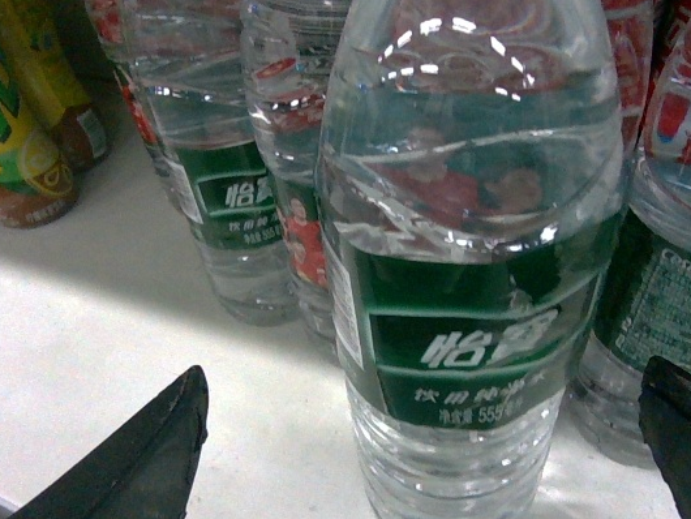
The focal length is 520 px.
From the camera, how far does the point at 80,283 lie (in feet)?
1.093

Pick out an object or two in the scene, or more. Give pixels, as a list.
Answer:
- water bottle [466, 275]

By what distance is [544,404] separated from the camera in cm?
12.3

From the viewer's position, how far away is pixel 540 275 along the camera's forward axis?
0.089 meters

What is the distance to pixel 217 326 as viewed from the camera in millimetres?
294

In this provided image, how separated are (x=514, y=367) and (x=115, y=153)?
0.424 m

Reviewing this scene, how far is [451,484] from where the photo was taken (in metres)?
0.140

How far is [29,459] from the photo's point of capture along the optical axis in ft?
0.806

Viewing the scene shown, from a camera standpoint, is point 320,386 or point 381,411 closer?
point 381,411

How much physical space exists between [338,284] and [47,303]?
0.923 ft

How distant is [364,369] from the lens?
115 mm

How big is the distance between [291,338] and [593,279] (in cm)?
19.8

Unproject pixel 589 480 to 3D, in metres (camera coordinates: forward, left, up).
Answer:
(0.207, -0.100, -0.091)

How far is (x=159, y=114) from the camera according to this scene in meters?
0.214

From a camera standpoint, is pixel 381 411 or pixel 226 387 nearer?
pixel 381 411

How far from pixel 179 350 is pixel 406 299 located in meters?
0.220

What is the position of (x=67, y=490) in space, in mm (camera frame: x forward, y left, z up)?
(70, 36, -30)

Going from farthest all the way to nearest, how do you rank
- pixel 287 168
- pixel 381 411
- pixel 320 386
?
pixel 320 386 → pixel 287 168 → pixel 381 411
